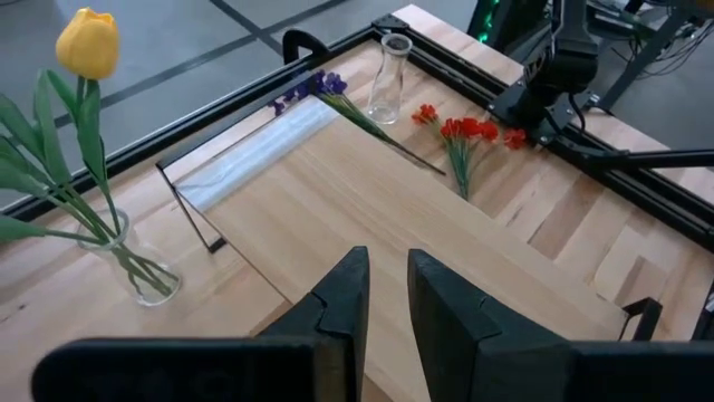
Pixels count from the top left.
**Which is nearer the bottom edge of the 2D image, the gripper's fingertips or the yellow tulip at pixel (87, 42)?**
the gripper's fingertips

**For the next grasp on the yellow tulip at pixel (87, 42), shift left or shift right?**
left

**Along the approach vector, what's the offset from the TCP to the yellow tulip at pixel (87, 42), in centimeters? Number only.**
16.0

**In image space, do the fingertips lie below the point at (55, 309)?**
no

